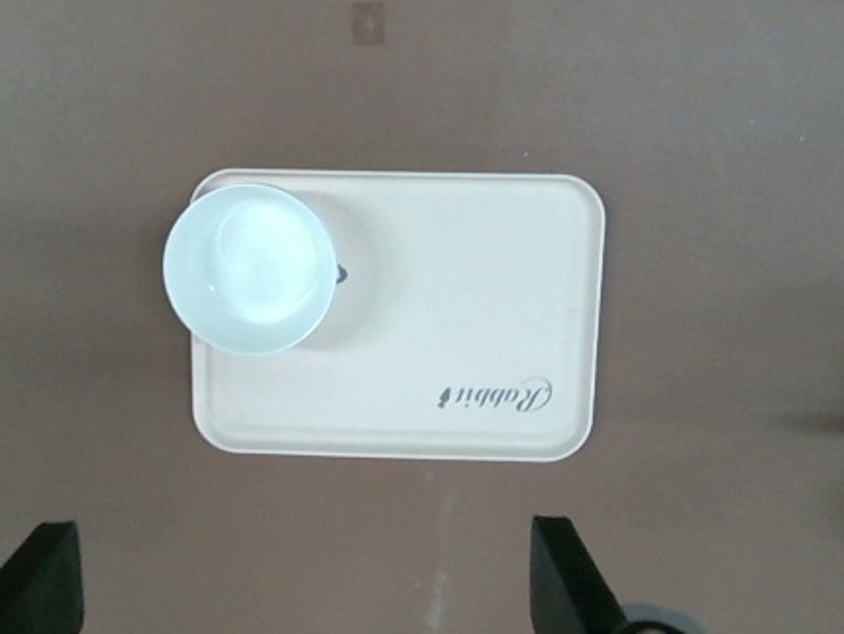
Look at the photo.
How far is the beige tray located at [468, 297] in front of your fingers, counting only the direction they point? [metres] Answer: 0.410 metres
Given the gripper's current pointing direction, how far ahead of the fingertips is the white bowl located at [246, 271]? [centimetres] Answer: 39.7 centimetres
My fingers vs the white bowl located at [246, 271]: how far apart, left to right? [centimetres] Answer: 7.2 centimetres to the left
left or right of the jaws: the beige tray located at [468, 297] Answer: right
